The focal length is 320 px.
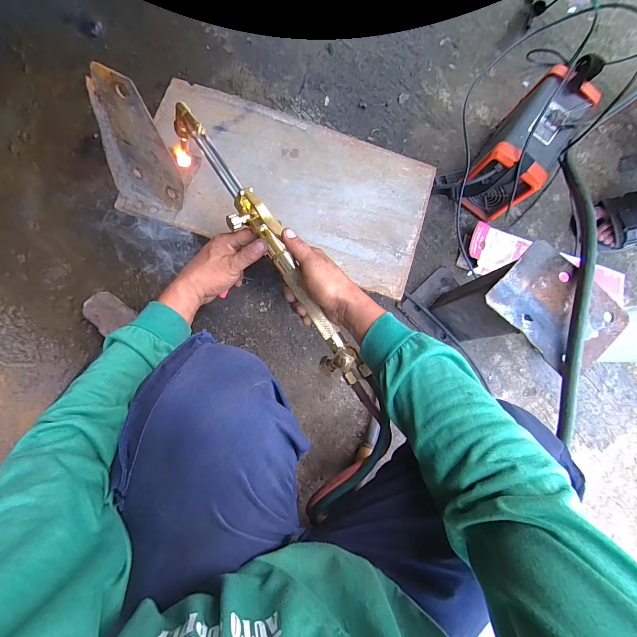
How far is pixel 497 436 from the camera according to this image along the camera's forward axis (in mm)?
268

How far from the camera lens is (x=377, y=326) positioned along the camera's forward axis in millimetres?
350

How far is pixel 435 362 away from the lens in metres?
0.322

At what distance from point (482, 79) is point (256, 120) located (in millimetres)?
629

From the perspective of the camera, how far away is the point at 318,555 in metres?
0.297

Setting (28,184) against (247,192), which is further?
(28,184)

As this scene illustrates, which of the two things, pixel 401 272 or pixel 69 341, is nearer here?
pixel 401 272

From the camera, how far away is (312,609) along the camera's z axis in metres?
0.236

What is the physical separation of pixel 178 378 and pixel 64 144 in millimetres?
769

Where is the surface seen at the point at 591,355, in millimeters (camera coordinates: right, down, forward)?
(382, 51, 444)

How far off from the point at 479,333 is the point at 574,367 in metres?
0.194

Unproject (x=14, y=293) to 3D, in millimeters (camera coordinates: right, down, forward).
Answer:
(-619, -50, 646)

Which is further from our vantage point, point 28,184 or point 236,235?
point 28,184

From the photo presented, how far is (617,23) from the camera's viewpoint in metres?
0.896

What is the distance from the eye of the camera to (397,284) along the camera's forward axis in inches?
21.14

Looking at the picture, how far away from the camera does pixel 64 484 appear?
230mm

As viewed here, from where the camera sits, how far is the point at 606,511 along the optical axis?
0.755m

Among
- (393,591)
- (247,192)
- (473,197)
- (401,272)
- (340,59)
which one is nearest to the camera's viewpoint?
(393,591)

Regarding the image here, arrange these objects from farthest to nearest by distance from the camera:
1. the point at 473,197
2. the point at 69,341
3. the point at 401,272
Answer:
the point at 473,197 > the point at 69,341 > the point at 401,272

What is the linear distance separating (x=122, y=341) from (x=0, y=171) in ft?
2.224

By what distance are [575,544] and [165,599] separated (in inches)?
11.88

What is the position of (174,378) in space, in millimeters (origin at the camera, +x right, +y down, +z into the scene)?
(-112, 47, 247)

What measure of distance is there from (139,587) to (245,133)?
62.4 cm
